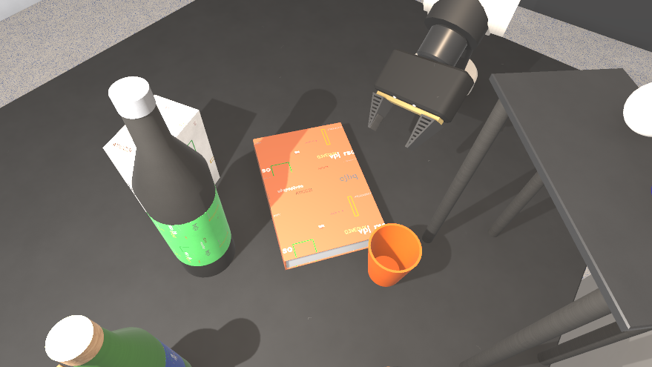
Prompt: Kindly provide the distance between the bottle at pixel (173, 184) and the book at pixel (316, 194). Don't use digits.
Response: ten inches

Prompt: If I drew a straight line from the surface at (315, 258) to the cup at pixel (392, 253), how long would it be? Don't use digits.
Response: four inches

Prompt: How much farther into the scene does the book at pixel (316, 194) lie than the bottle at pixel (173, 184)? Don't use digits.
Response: eight inches

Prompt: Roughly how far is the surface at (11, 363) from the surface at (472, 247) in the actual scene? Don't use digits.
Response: twenty-four inches

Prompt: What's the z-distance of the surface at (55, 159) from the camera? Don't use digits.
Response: twenty-five inches

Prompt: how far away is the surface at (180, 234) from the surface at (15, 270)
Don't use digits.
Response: eleven inches

